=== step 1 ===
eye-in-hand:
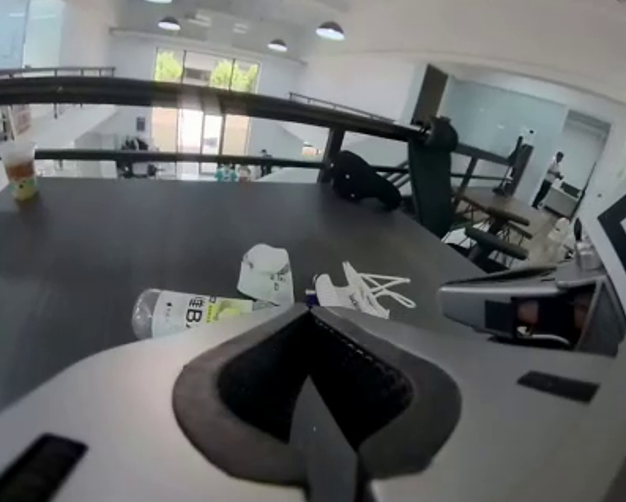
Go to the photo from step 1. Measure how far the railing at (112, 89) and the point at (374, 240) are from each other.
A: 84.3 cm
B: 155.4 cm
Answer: A: 84.3 cm
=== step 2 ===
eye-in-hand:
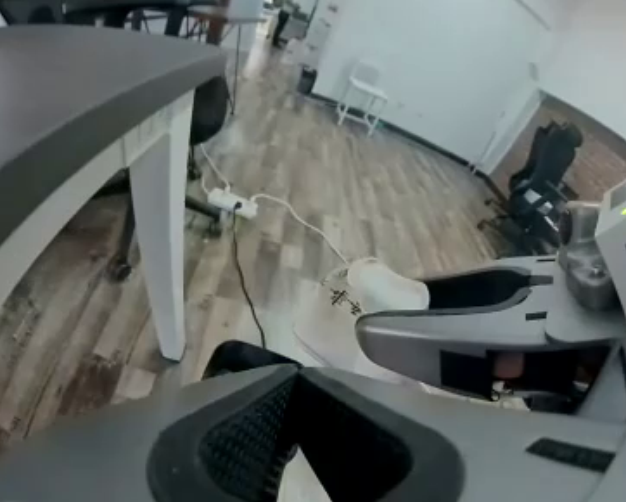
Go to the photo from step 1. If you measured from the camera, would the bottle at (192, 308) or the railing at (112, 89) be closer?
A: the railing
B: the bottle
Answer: B: the bottle
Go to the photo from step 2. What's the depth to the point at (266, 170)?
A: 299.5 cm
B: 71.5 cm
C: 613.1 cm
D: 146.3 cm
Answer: D: 146.3 cm
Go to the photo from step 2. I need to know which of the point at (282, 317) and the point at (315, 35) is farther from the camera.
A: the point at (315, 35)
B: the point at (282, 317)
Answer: A: the point at (315, 35)
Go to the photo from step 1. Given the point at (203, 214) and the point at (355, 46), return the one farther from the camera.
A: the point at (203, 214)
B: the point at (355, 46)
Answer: B: the point at (355, 46)
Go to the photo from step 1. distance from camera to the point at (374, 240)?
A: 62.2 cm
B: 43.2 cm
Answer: A: 62.2 cm
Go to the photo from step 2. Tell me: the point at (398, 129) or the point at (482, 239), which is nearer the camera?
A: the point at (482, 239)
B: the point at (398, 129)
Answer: A: the point at (482, 239)
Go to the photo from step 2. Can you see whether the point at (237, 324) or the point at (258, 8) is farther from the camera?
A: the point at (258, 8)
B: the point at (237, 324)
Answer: A: the point at (258, 8)
